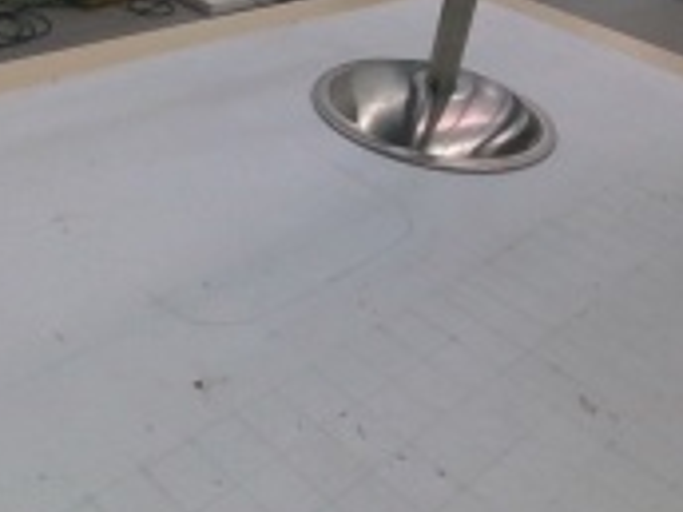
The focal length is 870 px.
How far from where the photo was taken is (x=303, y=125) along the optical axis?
1.633ft

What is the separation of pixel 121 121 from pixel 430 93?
187 millimetres

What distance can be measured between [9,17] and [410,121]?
1.990 meters

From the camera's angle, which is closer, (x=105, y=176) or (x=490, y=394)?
(x=490, y=394)

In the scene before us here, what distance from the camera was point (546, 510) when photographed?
11.59 inches

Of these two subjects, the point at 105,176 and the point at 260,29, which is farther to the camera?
the point at 260,29

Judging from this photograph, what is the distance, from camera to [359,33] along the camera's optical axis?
0.642m

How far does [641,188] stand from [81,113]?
0.318 m

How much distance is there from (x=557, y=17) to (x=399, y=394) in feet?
1.726

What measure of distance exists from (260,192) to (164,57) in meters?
0.172

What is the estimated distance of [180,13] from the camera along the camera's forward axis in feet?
7.720

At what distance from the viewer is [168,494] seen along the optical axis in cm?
27.1

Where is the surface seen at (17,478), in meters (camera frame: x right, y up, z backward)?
(-0.102, -0.070, -0.265)

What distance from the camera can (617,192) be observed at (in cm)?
49.1

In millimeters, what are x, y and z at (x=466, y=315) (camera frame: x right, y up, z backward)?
(52, -25, -373)

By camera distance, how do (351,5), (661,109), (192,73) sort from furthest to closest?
(351,5) > (661,109) > (192,73)

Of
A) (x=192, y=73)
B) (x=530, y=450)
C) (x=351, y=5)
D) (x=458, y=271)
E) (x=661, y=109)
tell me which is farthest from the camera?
(x=351, y=5)

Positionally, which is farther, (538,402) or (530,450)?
(538,402)

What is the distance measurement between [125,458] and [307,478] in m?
0.060

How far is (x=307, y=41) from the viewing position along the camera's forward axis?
61.0 cm

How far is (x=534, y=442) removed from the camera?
31.9cm

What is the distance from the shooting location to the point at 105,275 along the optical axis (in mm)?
356

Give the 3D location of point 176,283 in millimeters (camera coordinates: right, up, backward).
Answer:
(-70, -11, -359)
